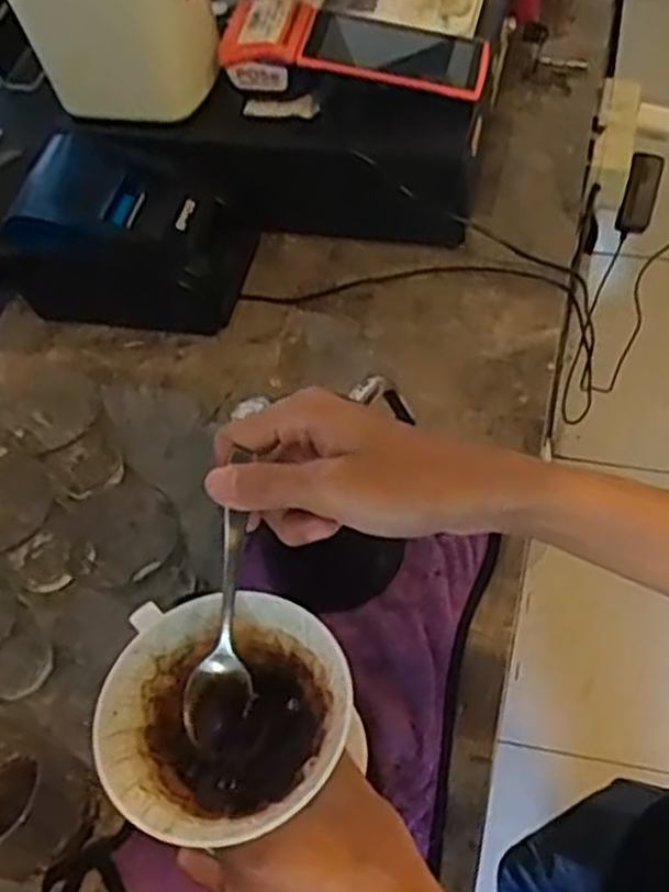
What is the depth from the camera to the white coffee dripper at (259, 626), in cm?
41.0
